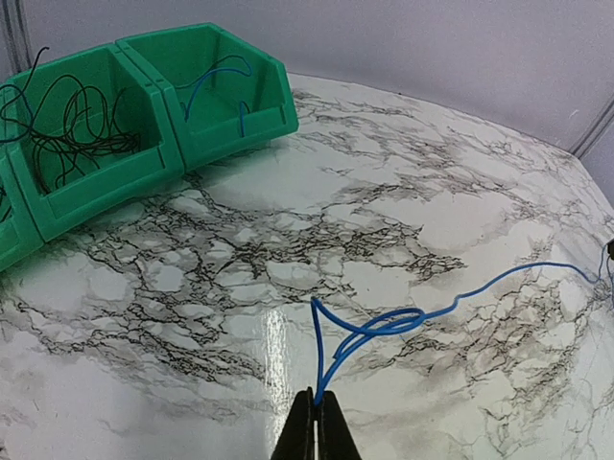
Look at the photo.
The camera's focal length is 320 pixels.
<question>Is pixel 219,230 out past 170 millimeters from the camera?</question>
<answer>yes</answer>
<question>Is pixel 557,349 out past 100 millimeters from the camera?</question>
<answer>yes</answer>
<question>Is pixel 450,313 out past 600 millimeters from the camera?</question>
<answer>no</answer>
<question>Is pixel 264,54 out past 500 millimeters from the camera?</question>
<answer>no</answer>
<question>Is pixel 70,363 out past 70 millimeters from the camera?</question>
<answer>yes</answer>
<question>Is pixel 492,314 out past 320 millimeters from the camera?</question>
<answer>no</answer>
